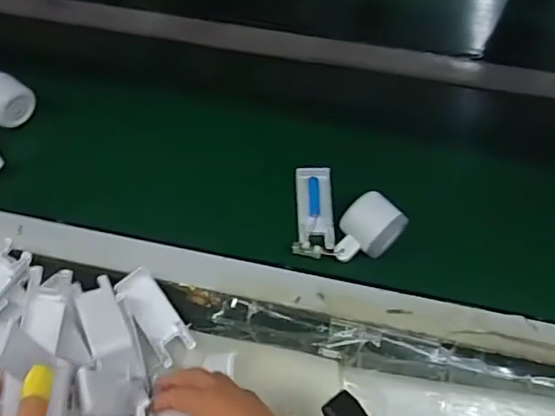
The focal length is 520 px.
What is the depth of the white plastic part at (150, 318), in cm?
55.2
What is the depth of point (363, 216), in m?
0.576
